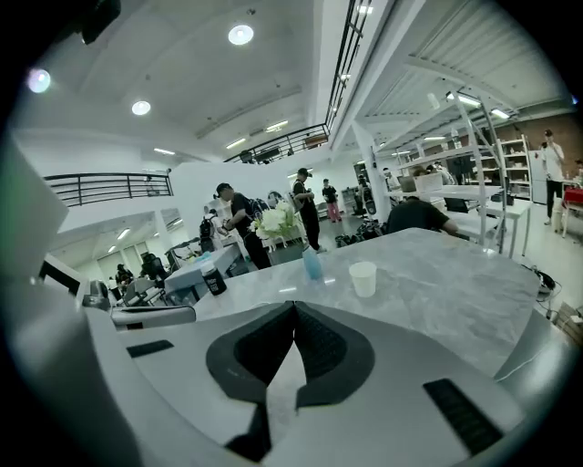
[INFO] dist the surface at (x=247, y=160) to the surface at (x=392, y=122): 4.8 m
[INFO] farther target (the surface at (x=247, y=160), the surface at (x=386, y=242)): the surface at (x=247, y=160)
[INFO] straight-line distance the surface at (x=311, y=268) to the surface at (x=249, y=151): 5.6 m
